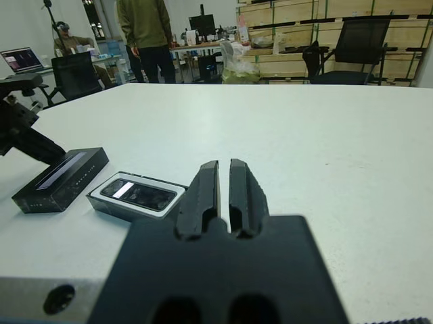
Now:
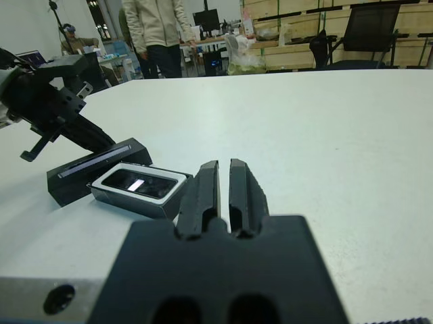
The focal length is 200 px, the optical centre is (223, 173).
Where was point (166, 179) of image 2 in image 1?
[165, 191]
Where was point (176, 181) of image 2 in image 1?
[175, 193]
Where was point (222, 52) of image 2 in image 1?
[217, 57]
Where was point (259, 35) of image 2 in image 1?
[254, 42]
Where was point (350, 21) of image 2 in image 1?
[341, 34]
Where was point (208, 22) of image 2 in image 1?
[204, 27]
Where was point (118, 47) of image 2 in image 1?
[112, 47]
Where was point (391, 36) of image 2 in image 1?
[380, 50]
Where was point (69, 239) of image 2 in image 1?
[67, 249]
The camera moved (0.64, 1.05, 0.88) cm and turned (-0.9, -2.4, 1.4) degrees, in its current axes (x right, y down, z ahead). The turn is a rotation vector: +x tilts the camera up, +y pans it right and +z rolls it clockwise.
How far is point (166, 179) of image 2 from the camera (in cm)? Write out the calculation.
Match in image 1: (165, 191)
Lens distortion: small
Corrected for the turn = (165, 191) rotated by (0.9, 2.4, -1.4) degrees = (174, 189)
Shift in y = 189 - 179 = 10 px
Pixels from centre = 189 - 173 = 16 px
Depth = (focal length * move down - pixels from centre * move ahead) / shift = (200 * 1.05 - 16 * 0.88) / 10 = (210 - 14.08) / 10 = 195.92 / 10 = 19.6 cm
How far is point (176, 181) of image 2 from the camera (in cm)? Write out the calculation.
Match in image 1: (175, 193)
Lens distortion: small
Corrected for the turn = (175, 193) rotated by (0.9, 2.4, -1.4) degrees = (184, 191)
Shift in y = 191 - 181 = 10 px
Pixels from centre = 191 - 173 = 18 px
Depth = (focal length * move down - pixels from centre * move ahead) / shift = (200 * 1.05 - 18 * 0.88) / 10 = (210 - 15.84) / 10 = 194.16 / 10 = 19.4 cm
